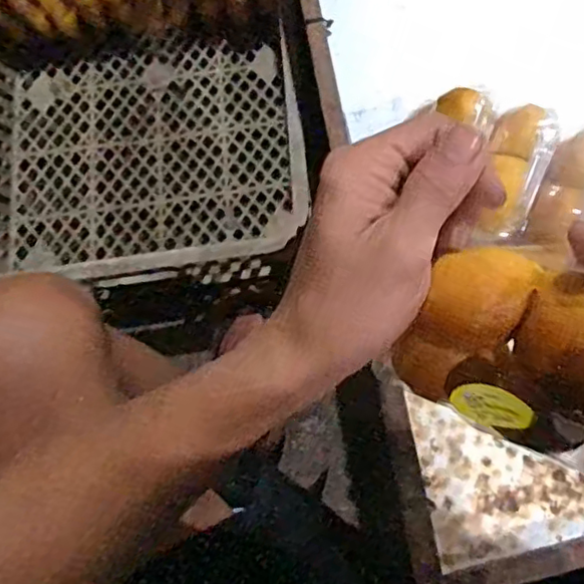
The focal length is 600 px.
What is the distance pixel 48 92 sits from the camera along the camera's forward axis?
880 millimetres

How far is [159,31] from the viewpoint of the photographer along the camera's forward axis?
0.840 meters

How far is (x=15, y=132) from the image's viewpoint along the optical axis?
2.910ft

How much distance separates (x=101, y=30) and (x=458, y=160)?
0.758 m

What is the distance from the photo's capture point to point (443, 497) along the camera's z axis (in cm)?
46.3

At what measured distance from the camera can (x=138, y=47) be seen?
85.5 centimetres

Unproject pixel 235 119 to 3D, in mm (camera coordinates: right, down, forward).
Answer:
(-67, -241, 846)

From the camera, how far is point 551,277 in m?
0.226

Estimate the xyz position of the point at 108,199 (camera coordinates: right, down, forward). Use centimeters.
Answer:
(-22.4, -13.0, 86.2)

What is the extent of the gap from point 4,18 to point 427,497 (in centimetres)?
76.1

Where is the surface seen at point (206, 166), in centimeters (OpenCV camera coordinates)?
(-10.2, -17.5, 84.3)

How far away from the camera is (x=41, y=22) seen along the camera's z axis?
2.723 feet

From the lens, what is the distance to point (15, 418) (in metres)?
0.400

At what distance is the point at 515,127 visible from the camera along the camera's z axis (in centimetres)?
38.9
